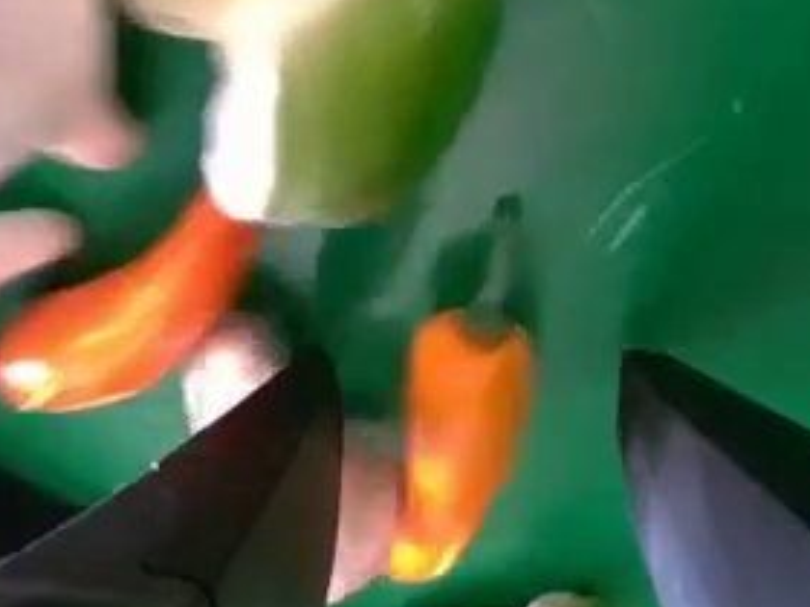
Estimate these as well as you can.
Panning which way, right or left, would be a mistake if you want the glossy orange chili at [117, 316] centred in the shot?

right

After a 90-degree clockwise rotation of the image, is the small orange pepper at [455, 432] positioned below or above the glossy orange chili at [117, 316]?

below

